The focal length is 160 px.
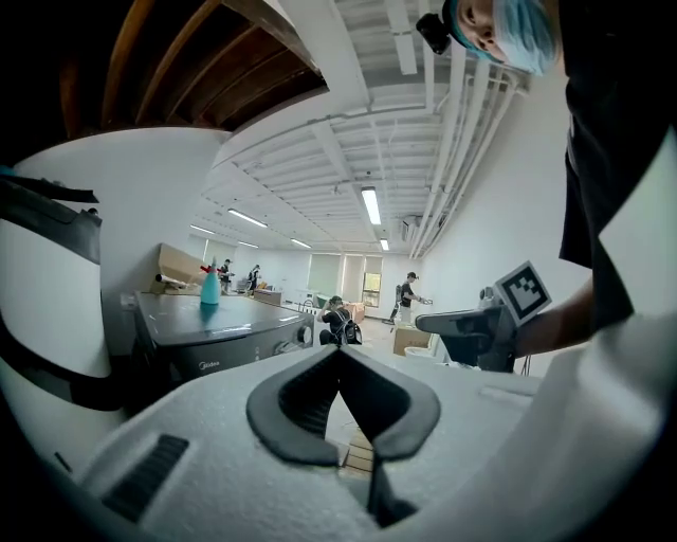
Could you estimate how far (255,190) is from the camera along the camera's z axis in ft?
8.427

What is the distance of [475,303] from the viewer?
4.760 feet

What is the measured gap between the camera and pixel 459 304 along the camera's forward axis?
1.898 metres

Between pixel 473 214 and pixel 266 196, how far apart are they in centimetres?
350.2

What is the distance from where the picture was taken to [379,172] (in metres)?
2.028

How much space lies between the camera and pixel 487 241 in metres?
1.282

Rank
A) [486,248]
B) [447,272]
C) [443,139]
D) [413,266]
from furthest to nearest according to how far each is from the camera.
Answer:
[413,266] > [447,272] > [486,248] > [443,139]

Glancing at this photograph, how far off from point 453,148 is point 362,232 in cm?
344.2

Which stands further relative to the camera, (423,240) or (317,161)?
(423,240)

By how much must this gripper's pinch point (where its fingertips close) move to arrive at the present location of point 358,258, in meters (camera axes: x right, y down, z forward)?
(0.636, -0.391, 5.179)

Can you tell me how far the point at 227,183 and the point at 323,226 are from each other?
8.583 feet

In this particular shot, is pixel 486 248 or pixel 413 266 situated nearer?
pixel 486 248

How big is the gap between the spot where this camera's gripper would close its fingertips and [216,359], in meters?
0.347

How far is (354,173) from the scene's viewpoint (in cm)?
212.8

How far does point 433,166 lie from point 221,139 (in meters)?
2.558

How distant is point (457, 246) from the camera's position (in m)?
2.152

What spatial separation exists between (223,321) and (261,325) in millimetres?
114

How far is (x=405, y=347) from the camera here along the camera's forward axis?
2.438 m

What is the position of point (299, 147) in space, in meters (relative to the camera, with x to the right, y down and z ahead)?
(-0.491, -1.534, 1.707)

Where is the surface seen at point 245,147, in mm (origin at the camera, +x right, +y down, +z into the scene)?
(-1059, -1387, 1412)

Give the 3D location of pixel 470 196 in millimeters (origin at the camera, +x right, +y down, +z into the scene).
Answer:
(1711, -946, 1628)

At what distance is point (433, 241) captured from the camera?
364.2 cm

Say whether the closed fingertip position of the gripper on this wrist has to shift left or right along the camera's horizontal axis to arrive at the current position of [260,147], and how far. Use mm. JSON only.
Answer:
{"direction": "left", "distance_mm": 1038}

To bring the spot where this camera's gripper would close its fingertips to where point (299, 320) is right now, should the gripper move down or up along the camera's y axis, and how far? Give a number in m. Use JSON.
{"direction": "down", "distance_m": 0.143}

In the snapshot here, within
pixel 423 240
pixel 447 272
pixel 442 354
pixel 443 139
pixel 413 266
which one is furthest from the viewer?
pixel 413 266

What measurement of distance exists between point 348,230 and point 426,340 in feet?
11.095

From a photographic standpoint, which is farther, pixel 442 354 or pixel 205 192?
pixel 205 192
